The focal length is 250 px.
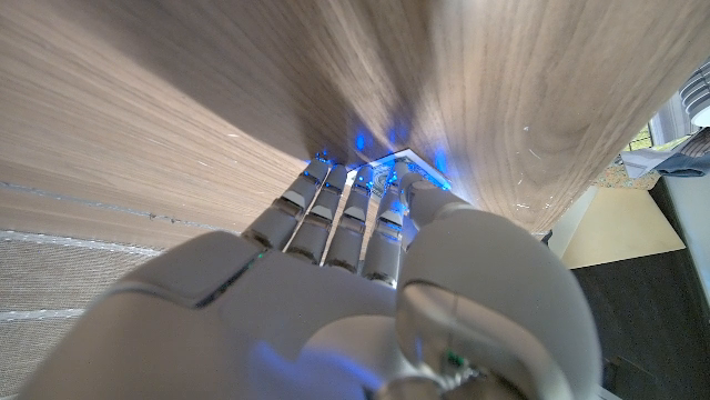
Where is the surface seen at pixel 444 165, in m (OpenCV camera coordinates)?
(0.065, -0.031, 0.188)

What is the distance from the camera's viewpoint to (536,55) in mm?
101

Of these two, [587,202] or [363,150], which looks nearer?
[363,150]

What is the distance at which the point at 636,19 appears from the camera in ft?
0.292

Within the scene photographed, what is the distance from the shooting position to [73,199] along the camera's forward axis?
0.827 ft

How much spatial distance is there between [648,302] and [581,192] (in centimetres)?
179.2

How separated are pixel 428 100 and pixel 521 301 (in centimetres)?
10.0

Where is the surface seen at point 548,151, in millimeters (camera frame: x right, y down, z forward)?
(132, -37, 173)

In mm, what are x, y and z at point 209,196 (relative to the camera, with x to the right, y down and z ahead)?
(-149, -12, 246)

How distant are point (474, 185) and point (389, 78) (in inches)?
5.89

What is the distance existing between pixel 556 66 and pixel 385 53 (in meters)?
0.074

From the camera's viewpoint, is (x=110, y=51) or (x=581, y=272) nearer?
(x=110, y=51)

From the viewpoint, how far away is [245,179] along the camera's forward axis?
0.211 m

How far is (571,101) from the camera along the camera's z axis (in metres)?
0.127

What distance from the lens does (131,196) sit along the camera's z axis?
244mm

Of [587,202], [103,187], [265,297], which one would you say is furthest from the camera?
[587,202]

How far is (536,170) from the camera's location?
199mm

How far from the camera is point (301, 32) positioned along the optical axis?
92 mm

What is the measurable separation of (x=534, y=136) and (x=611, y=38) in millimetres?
63

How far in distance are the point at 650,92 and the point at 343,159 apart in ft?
0.539

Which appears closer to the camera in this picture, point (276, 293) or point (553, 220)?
point (276, 293)

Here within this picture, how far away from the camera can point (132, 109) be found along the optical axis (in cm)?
12.9

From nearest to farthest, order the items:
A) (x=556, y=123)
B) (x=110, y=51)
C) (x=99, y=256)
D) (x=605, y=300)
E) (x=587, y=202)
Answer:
(x=110, y=51)
(x=556, y=123)
(x=99, y=256)
(x=605, y=300)
(x=587, y=202)
